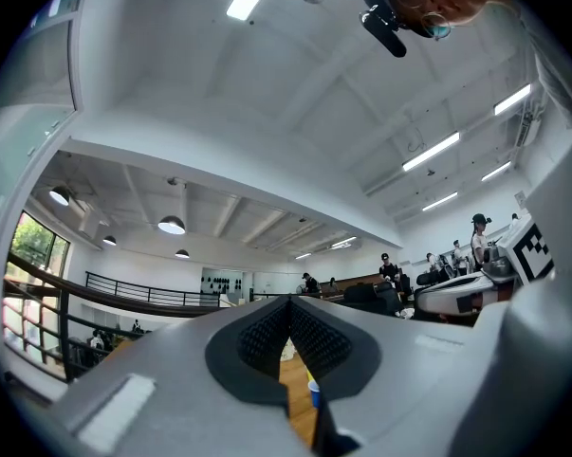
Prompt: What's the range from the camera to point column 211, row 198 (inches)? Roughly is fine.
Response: About 152 in

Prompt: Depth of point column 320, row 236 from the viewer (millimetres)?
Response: About 6303 mm

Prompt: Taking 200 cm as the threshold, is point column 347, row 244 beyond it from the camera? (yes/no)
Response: Yes

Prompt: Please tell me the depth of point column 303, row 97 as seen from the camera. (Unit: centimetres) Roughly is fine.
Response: About 176 cm

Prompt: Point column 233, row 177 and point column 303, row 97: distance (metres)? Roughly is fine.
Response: About 1.81 m

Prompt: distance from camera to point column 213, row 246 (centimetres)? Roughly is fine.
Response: About 625 cm

